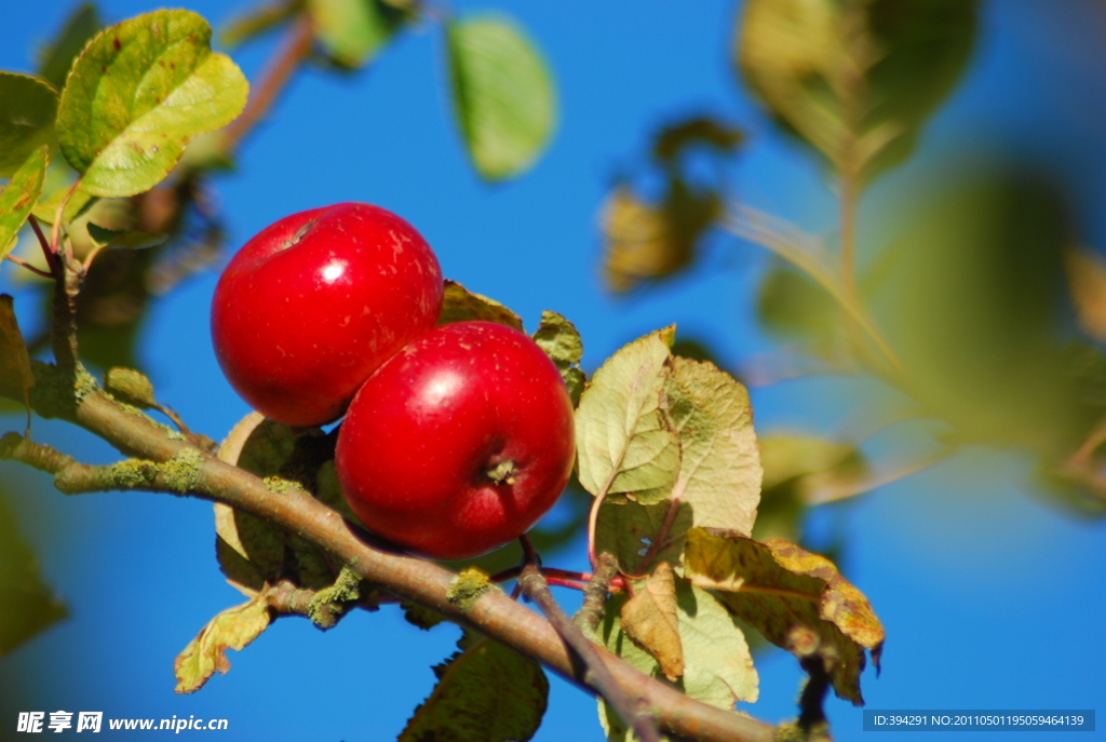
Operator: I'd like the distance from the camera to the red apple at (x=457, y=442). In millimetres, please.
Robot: 368
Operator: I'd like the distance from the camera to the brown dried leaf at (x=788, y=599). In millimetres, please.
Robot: 361
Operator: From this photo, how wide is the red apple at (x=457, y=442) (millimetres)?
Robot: 69
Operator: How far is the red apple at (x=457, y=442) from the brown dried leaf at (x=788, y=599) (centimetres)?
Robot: 10.1
